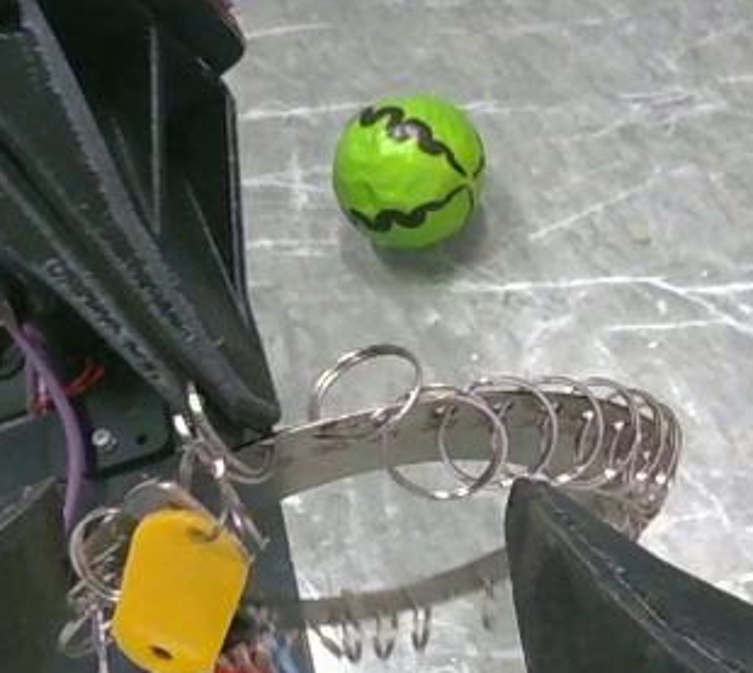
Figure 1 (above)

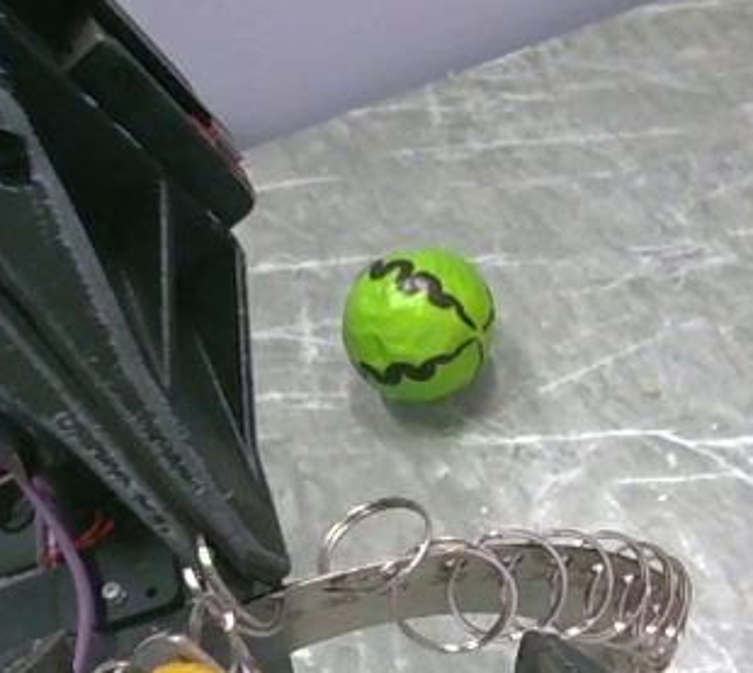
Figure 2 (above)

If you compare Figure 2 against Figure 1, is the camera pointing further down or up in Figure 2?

up

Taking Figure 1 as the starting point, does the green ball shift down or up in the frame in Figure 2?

down

